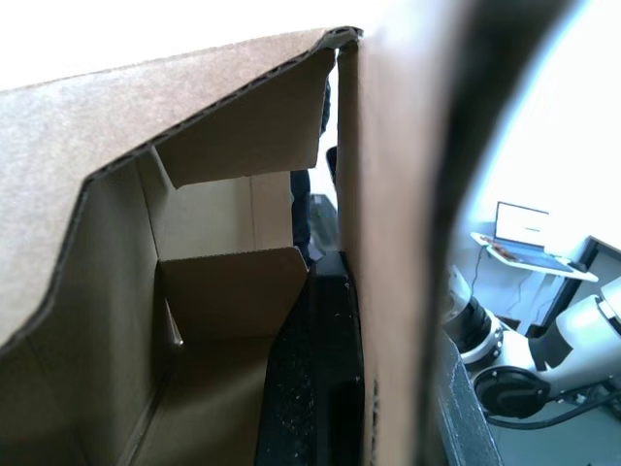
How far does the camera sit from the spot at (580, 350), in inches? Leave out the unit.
13.1
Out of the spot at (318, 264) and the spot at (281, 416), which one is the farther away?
spot at (318, 264)
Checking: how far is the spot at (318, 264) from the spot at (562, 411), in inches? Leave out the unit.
15.1
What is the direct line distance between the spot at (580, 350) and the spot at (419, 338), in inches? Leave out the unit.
14.6
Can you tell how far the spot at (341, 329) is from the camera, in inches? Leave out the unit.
2.6
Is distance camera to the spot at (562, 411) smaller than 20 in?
yes
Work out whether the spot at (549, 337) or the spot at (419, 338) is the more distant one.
spot at (549, 337)
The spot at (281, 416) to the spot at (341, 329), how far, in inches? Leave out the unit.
0.7
